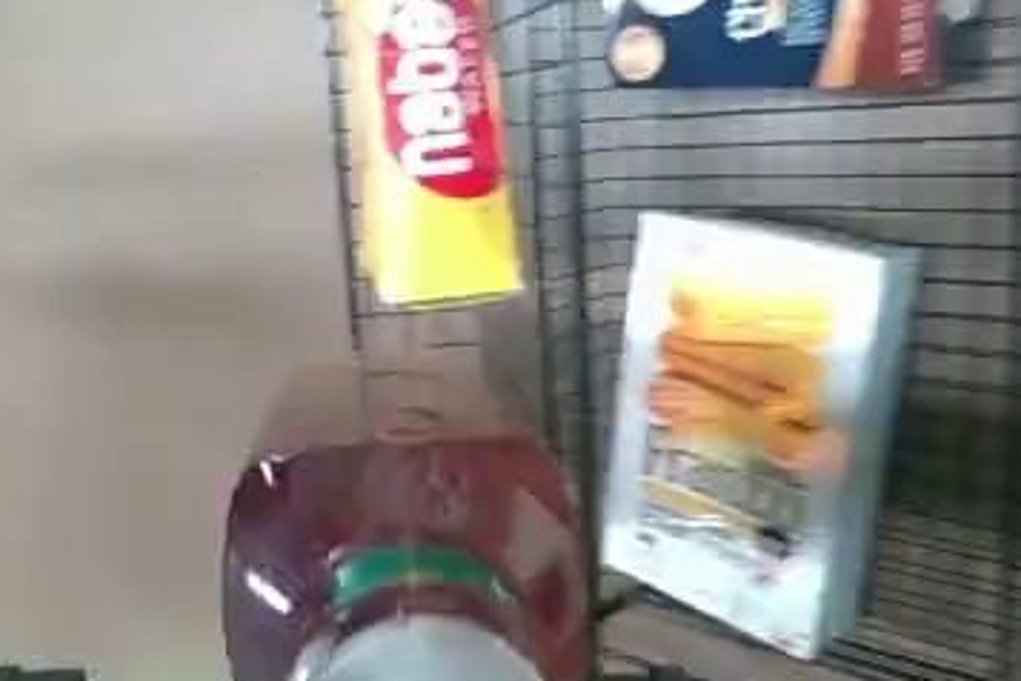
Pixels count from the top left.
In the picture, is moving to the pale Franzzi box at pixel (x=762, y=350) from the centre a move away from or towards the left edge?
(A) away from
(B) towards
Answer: (A)
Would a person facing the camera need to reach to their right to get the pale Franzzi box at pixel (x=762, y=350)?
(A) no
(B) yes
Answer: (A)
